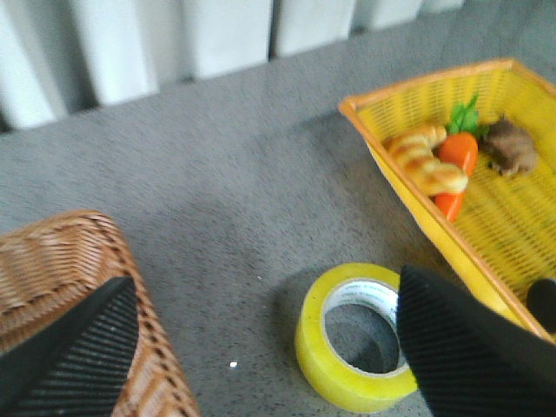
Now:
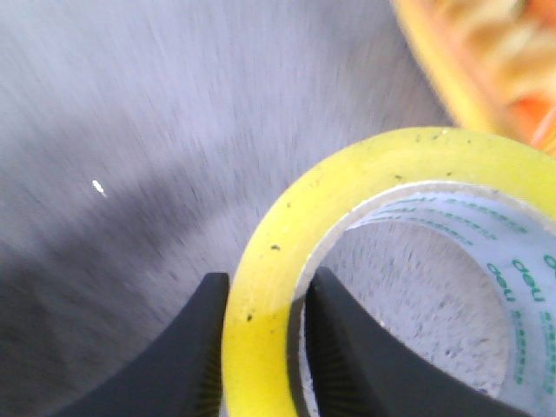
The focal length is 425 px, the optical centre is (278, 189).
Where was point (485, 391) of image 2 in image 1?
hidden
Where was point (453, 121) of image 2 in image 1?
[407, 209]
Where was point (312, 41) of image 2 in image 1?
[321, 161]
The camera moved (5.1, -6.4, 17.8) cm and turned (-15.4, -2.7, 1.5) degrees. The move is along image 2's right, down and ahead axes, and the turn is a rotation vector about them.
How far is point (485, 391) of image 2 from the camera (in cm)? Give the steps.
Match in image 1: hidden, so can't triangulate
Depth by eye ≈ 23.1 cm
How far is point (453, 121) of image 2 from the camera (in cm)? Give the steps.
Match in image 1: (407, 209)
Lens distortion: small
Without the rotation = (407, 209) rotated by (15.4, 2.7, -1.5) degrees = (432, 89)
Disparity in y = 89 - 121 = -32 px
Pixels from centre = 89 - 189 = -100 px
Depth = (focal length · move down - pixels from centre · move ahead) / disparity = (425 · (-6.4) - (-100) · 17.8) / (-32) = (-2720 - (-1780)) / (-32) = -940 / (-32) = 29.4 cm
